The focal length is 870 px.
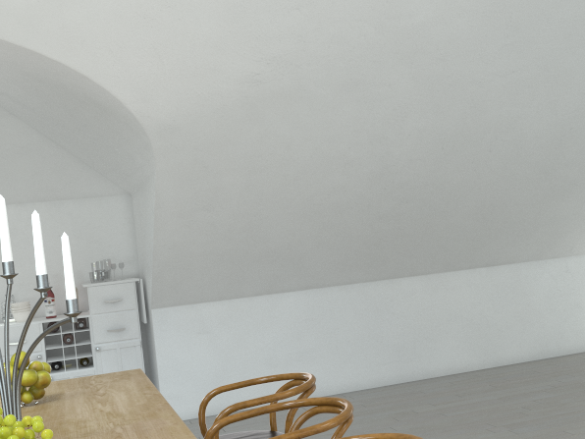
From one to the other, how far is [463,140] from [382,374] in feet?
7.54

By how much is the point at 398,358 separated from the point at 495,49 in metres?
3.03

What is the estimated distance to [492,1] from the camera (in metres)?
5.24

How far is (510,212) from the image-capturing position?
7.13 metres

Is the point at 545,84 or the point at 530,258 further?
the point at 530,258

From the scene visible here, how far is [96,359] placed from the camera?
23.1 feet

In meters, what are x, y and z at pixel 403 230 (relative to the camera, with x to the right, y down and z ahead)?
(0.90, 0.09, 6.96)

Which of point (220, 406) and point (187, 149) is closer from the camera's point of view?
point (187, 149)

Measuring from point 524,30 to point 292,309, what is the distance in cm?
303

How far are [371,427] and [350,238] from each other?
1.60m

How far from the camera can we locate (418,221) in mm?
6907

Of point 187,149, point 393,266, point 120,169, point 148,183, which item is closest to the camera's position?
point 187,149

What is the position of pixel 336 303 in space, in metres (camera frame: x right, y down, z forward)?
(0.37, 0.72, 7.37)

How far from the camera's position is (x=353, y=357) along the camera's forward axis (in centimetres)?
738

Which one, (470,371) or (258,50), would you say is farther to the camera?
(470,371)

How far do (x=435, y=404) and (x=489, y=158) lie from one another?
1890 mm

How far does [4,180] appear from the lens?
7254mm

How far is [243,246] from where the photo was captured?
6.62 m

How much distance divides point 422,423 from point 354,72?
2.39 meters

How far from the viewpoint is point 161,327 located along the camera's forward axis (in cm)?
699

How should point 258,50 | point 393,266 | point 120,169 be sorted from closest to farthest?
point 258,50, point 120,169, point 393,266

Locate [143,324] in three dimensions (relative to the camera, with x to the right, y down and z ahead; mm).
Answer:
(-1279, 911, 7669)

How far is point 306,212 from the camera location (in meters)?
6.47
